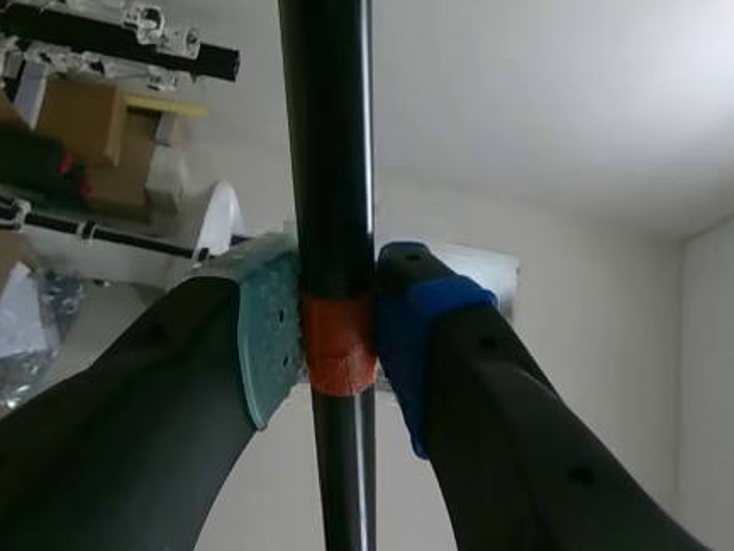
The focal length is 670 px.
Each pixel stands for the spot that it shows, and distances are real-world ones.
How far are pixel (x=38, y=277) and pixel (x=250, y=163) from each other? 0.9 m
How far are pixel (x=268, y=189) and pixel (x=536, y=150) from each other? 1.0 m
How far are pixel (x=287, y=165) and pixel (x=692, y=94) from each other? 1.5 m
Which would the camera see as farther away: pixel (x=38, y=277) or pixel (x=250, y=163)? pixel (x=250, y=163)
